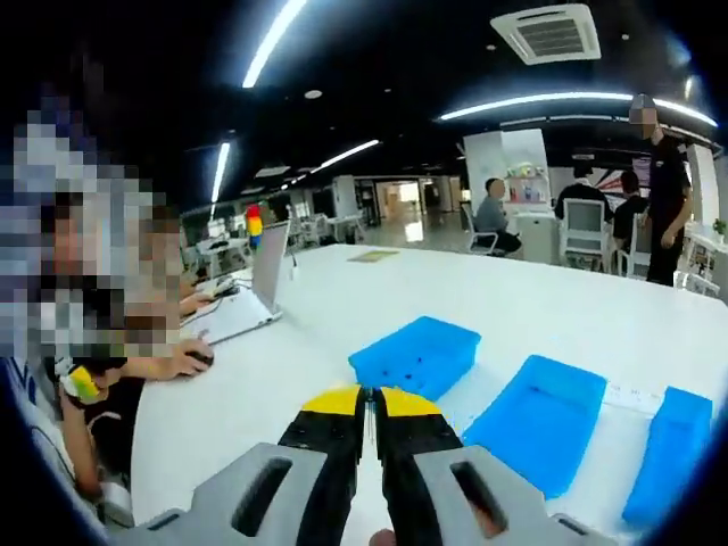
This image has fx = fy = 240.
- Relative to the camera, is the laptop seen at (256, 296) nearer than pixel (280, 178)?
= Yes.
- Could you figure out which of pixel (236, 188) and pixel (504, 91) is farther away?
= pixel (236, 188)
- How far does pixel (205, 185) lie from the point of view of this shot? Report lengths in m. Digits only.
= 4.30
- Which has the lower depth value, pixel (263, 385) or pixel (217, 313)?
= pixel (263, 385)
